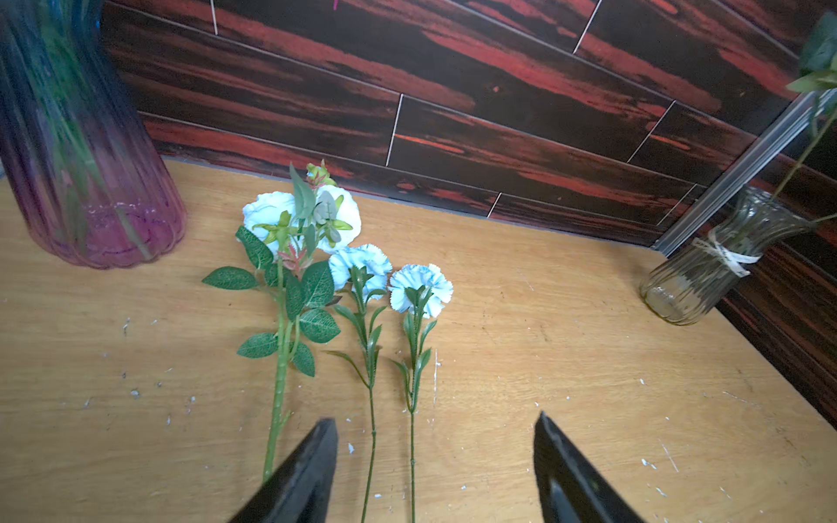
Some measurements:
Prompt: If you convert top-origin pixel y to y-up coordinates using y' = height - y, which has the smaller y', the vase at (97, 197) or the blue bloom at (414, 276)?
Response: the blue bloom

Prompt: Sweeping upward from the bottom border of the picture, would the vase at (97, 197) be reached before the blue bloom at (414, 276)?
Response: no

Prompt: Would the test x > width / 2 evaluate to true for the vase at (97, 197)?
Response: no

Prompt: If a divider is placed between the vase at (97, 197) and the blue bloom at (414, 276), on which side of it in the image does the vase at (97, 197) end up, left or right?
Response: left

